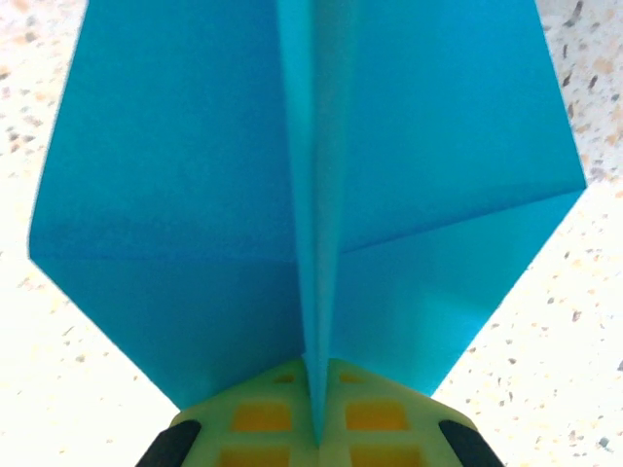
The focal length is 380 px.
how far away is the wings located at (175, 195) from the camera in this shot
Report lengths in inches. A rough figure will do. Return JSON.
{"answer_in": 3}
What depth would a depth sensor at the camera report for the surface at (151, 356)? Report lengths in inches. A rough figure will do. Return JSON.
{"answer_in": 3}
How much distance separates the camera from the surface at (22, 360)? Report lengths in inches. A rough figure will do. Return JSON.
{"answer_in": 5}
